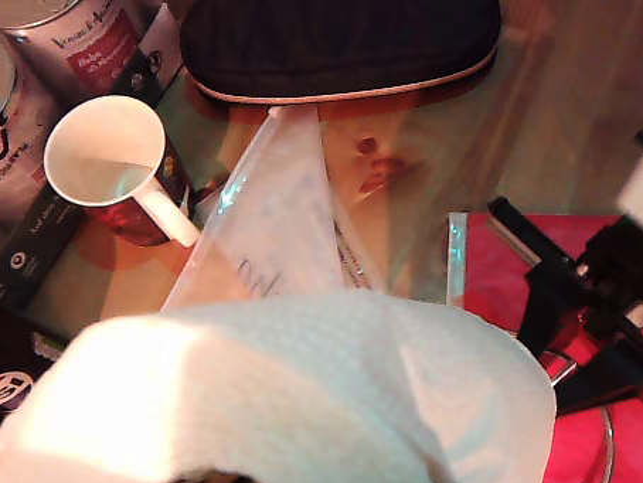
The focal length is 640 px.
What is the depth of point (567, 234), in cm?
44.7
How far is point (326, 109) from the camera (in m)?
0.507
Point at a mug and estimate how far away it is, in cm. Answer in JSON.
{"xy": [112, 162], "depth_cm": 46.4}
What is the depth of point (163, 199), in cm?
42.4
